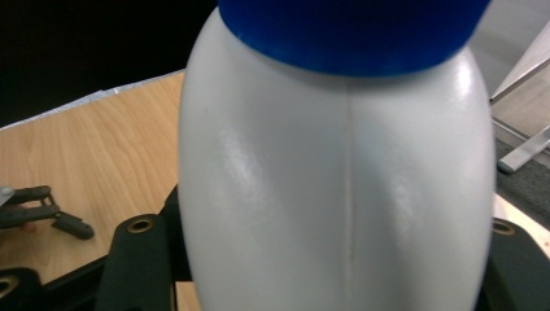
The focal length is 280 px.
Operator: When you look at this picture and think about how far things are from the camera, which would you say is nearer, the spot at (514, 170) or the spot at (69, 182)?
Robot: the spot at (69, 182)
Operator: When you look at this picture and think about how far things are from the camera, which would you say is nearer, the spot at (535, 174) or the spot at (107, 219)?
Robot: the spot at (107, 219)
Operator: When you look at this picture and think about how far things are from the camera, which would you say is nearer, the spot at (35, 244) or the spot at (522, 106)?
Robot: the spot at (35, 244)
